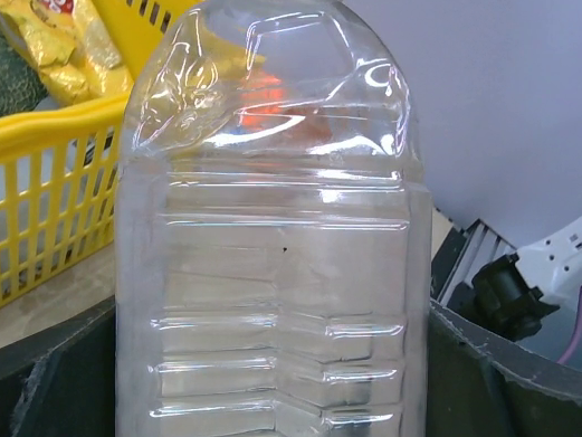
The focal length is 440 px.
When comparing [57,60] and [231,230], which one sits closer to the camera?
[231,230]

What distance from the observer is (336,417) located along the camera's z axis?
0.328 ft

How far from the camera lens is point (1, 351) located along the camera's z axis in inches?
3.54

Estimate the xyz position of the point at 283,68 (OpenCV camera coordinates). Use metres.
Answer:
(-0.002, -0.035, 0.103)

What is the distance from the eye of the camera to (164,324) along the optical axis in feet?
0.329

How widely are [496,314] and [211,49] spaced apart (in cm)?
49.5

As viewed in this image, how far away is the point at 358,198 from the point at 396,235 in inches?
0.51

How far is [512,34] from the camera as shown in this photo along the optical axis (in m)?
0.649

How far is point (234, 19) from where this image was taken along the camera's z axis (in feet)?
0.348

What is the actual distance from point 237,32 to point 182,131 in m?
0.028

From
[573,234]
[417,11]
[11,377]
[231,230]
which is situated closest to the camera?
[11,377]

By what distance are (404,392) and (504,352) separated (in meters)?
0.026

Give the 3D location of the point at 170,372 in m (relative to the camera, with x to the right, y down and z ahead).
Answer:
(-0.028, 0.036, 0.100)

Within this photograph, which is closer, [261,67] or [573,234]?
[261,67]

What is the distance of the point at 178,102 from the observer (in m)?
0.101

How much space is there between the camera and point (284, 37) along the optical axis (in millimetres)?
105

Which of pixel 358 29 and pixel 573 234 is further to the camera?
pixel 573 234

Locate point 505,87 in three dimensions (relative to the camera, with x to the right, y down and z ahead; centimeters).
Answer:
(34.3, -20.9, 68.6)

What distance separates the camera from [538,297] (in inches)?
18.50

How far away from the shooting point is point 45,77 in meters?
0.352

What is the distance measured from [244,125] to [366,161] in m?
0.030

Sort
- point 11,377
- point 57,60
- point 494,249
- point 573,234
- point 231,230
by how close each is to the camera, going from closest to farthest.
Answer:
point 11,377 → point 231,230 → point 57,60 → point 573,234 → point 494,249
